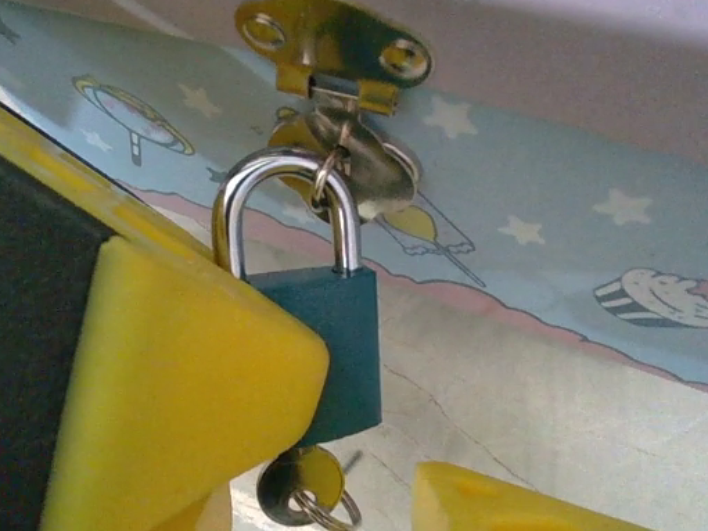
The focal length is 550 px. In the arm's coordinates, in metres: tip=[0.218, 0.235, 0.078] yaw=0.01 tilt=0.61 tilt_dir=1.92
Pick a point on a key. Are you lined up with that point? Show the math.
Key: pixel (306, 490)
Going straight down, the gripper lands at: (319, 491)
Gap right in the image ~ 0.000 m
Gap up in the image ~ 0.003 m
Image right, in the arm's axes = (cos(yaw), sin(yaw)) = (cos(0.01), sin(0.01)) = (1.000, 0.010)
Image up, in the arm's axes = (-sin(yaw), cos(yaw)) = (-0.010, 1.000)
Move = gap right * image right + gap up * image up = 0.000 * (1.000, 0.010) + 0.003 * (-0.010, 1.000) = (0.000, 0.003) m
Target = tip + move = (0.218, 0.235) + (0.000, 0.003) = (0.218, 0.238) m
Distance to move = sqrt(0.000**2 + 0.003**2) = 0.003 m
Lined up (within 0.02 m)? 0.003 < 0.02, so yes
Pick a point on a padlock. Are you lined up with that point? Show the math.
Padlock: pixel (331, 347)
Going straight down, the gripper lands at: (319, 491)
Gap right in the image ~ 0.006 m
Gap up in the image ~ 0.024 m
Image right, in the arm's axes = (cos(yaw), sin(yaw)) = (cos(0.01), sin(0.01)) = (1.000, 0.010)
Image up, in the arm's axes = (-sin(yaw), cos(yaw)) = (-0.010, 1.000)
Move = gap right * image right + gap up * image up = 0.006 * (1.000, 0.010) + 0.024 * (-0.010, 1.000) = (0.006, 0.024) m
Target = tip + move = (0.218, 0.235) + (0.006, 0.024) = (0.224, 0.259) m
Distance to move = sqrt(0.006**2 + 0.024**2) = 0.025 m
Lined up (within 0.02 m)? 0.025 >= 0.02, so no
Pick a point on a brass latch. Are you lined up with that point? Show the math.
Brass latch: pixel (335, 42)
Going straight down, the gripper lands at: (319, 491)
Gap right in the image ~ 0.010 m
Gap up in the image ~ 0.061 m
Image right, in the arm's axes = (cos(yaw), sin(yaw)) = (cos(0.01), sin(0.01)) = (1.000, 0.010)
Image up, in the arm's axes = (-sin(yaw), cos(yaw)) = (-0.010, 1.000)
Move = gap right * image right + gap up * image up = 0.010 * (1.000, 0.010) + 0.061 * (-0.010, 1.000) = (0.009, 0.061) m
Target = tip + move = (0.218, 0.235) + (0.009, 0.061) = (0.227, 0.296) m
Distance to move = sqrt(0.009**2 + 0.061**2) = 0.062 m
Lined up (within 0.02 m)? 0.062 >= 0.02, so no
